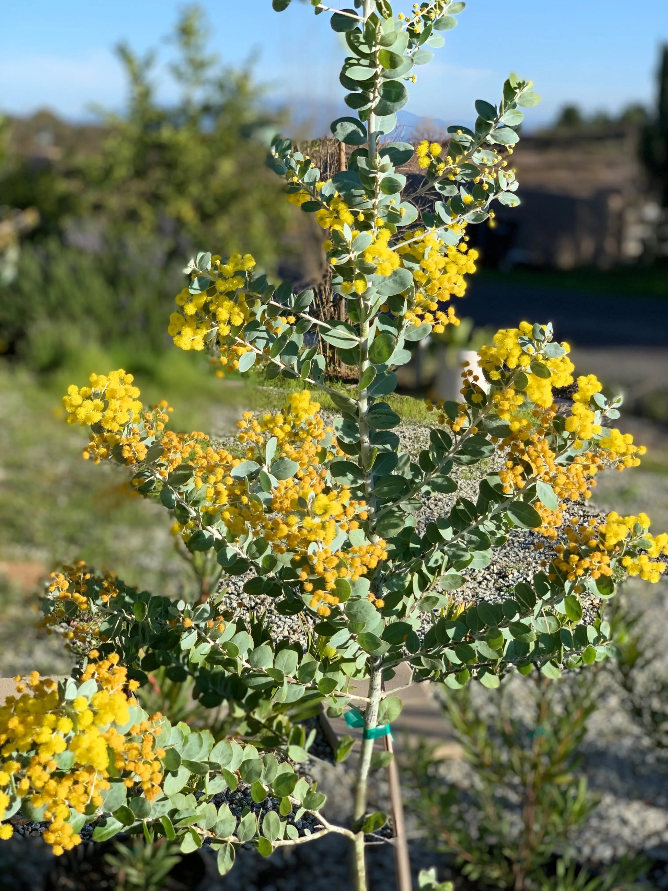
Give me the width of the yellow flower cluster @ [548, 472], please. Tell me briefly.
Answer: About 7.3 cm.
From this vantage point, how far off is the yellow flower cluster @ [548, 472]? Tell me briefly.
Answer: Looks like 103.3 cm.
